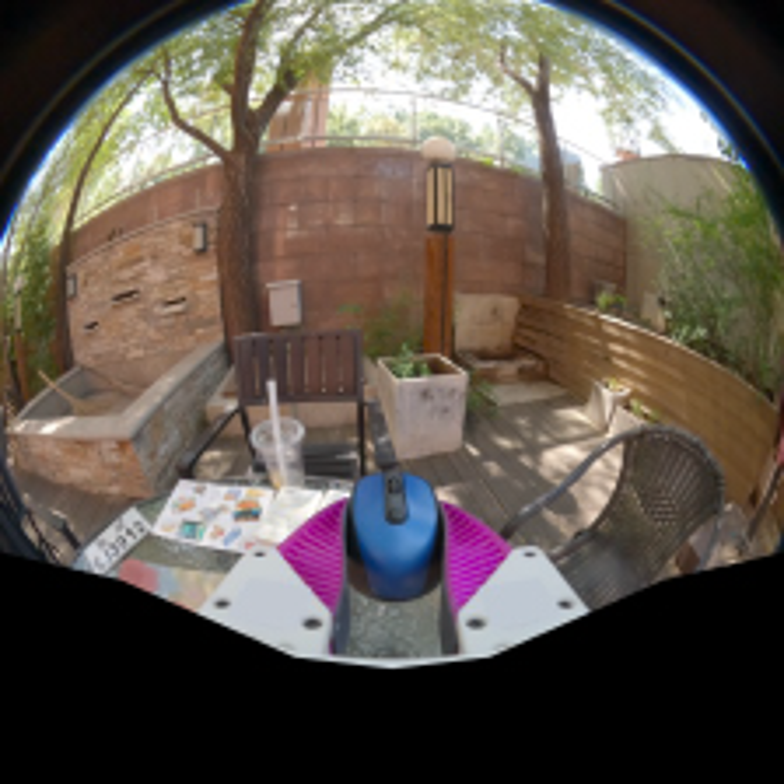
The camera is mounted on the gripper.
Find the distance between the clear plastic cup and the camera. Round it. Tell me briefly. 48 centimeters.
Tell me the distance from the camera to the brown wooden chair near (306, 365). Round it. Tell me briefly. Maybe 109 centimeters.
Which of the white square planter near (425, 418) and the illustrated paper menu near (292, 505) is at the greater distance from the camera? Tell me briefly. The white square planter is the more distant one.
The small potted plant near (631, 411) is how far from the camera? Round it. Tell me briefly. Depth: 189 centimeters.
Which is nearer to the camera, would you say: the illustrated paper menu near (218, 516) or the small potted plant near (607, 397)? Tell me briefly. The illustrated paper menu, it seems.
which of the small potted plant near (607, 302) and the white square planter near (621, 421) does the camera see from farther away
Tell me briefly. The small potted plant is further.
